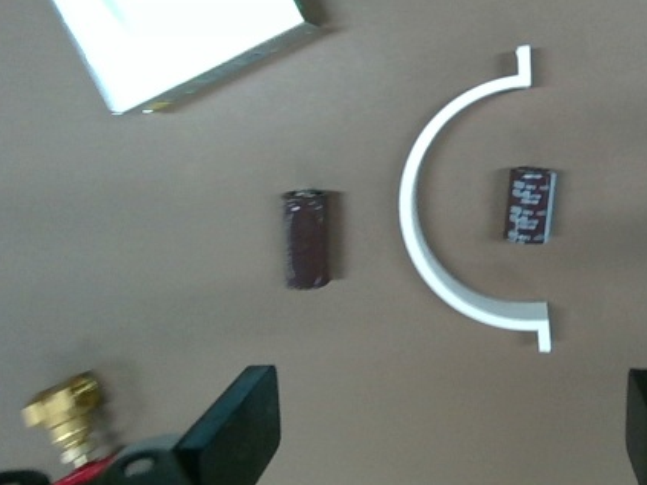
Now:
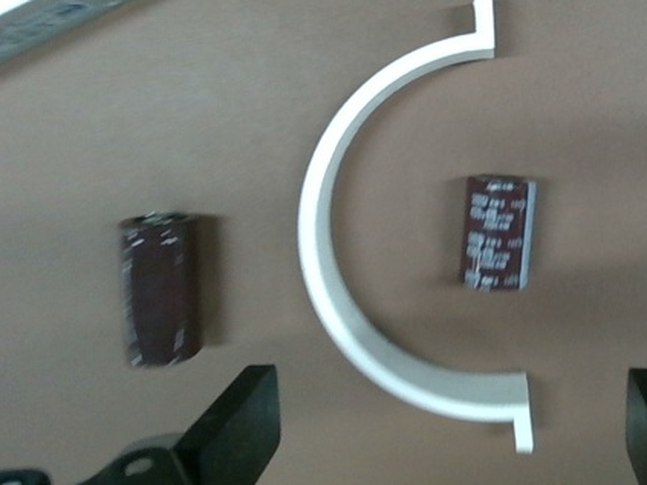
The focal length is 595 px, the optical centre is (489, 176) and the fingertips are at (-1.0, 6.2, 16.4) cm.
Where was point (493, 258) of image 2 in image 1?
[527, 223]
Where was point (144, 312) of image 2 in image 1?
[297, 255]
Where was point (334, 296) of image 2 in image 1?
[420, 247]
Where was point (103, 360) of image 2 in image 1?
[263, 286]
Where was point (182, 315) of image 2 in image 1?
[321, 258]
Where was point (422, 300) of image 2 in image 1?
[478, 250]
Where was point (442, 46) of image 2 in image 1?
[496, 83]
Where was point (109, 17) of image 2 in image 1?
[271, 58]
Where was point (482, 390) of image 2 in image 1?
[517, 312]
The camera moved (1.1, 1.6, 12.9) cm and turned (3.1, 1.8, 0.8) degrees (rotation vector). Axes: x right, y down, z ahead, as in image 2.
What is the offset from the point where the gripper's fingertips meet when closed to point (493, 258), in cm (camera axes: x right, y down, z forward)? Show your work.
In image 1: (527, 223)
Lens distortion: small
Without the rotation = (527, 223) rotated by (-3.1, -1.8, -0.8) degrees = (509, 255)
Disparity in x = 509 - 493 = 16 px
Pixels from centre = 509 - 489 = 20 px
Depth = (focal length · move right - pixels from centre · move ahead) / disparity = (595 · 1.1 - 20 · 12.9) / 16 = (654.5 - 258) / 16 = 396.5 / 16 = 24.8 cm
Right of the camera = (x - centre x) · depth / focal length = (493 - 489) · 24.8 / 595 = 0.2 cm
Down from the camera = (y - centre y) · depth / focal length = (258 - 176) · 24.8 / 595 = 3.4 cm
From the fingertips = (right, down, depth) - fingertips = (0.2, 3.4, 24.8) - (-1.0, 6.2, 16.4) = (1.2, -2.8, 8.4) cm
If I closed now, would that point be between the fingertips? no
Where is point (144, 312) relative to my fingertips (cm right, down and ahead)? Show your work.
In image 1: (297, 255)
Lens distortion: small
Without the rotation = (297, 255) rotated by (-3.1, -1.8, -0.8) degrees = (276, 292)
Disparity in x = 276 - 144 = 132 px
Pixels from centre = 276 - 489 = -213 px
Depth = (focal length · move right - pixels from centre · move ahead) / disparity = (595 · 1.1 - (-213) · 12.9) / 132 = (654.5 - (-2747.7)) / 132 = 3402.2 / 132 = 25.8 cm
Right of the camera ≈ -15.1 cm
Down from the camera ≈ 6.0 cm
From the fingertips = (right, down, depth) - fingertips = (-15.1, 6.0, 25.8) - (-1.0, 6.2, 16.4) = (-14.1, -0.2, 9.4) cm
If I closed now, would that point be between the fingertips? no
